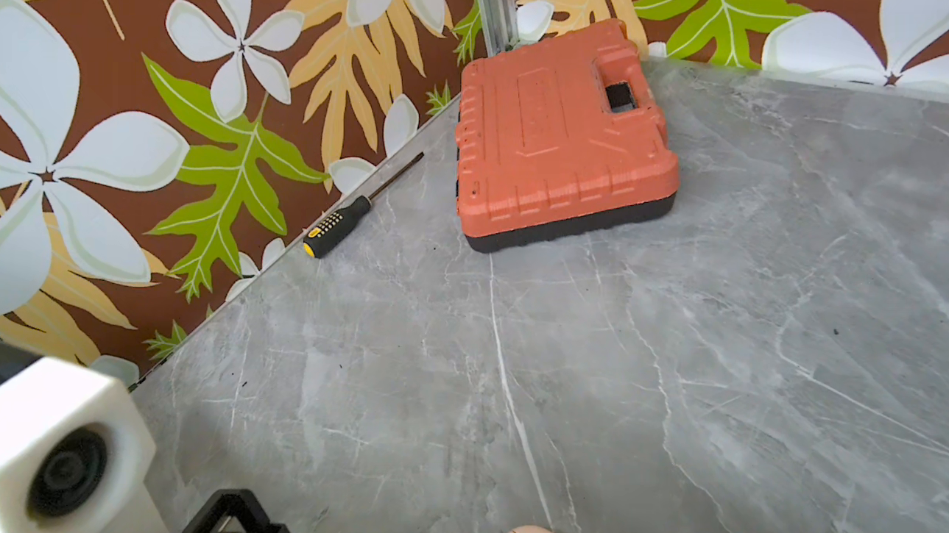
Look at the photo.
what depth is the orange moulded plastic tool case at
I need it in centimeters. Leave out the unit.
=> 44.3
Determine the physical width of the orange moulded plastic tool case. I need it in centimeters. Leave out the unit.
=> 18.6
